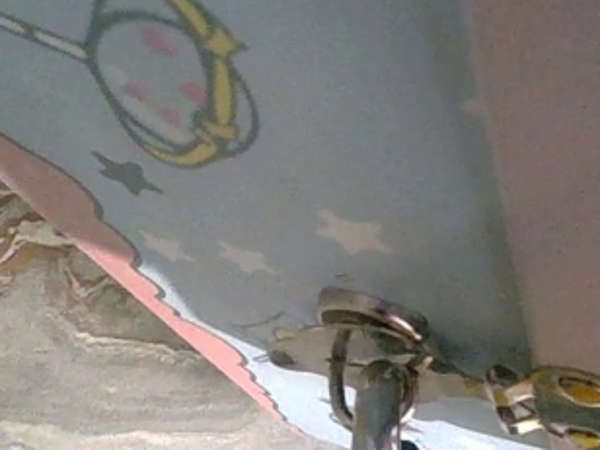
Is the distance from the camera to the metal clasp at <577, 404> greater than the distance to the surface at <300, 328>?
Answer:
No
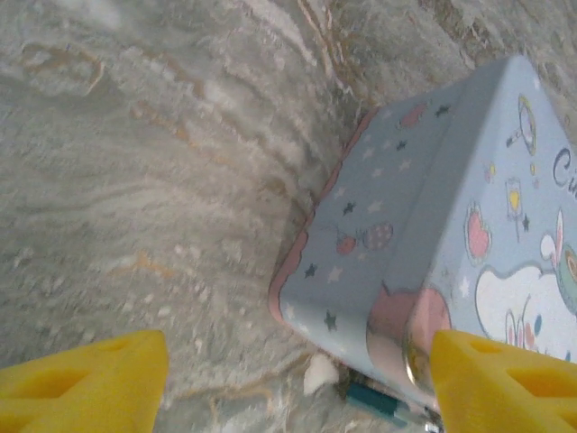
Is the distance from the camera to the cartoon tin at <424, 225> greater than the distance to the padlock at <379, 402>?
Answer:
No
